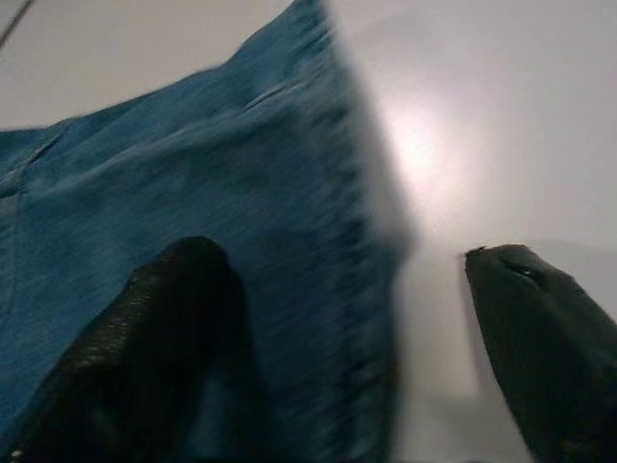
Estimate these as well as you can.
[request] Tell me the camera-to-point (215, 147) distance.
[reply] 4.3 inches.
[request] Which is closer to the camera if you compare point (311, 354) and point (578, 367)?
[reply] Point (578, 367).
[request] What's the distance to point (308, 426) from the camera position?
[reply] 3.3 inches.
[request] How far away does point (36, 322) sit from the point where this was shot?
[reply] 4.6 inches.
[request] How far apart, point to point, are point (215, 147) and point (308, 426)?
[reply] 2.9 inches.
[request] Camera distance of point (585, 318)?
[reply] 2.5 inches.
